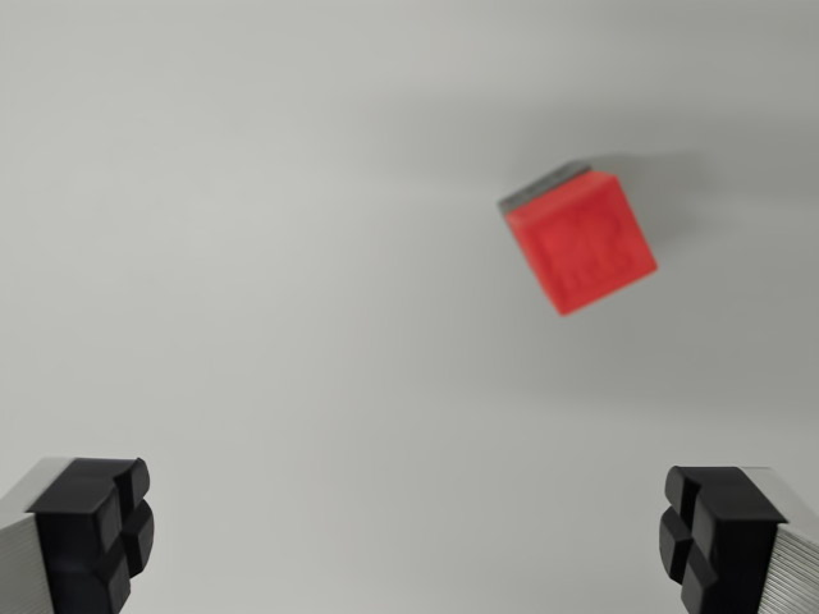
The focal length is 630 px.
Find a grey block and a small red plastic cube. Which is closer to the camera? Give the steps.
Grey block: at (548, 187), depth ≈ 37.7 cm
Small red plastic cube: at (581, 243), depth ≈ 33.2 cm
Comparison: 33.2 < 37.7
Closer to the camera: small red plastic cube
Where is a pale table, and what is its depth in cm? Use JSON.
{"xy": [257, 256], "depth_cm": 44.2}
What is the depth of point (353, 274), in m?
0.444
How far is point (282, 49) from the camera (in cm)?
41.0
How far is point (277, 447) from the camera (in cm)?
47.5
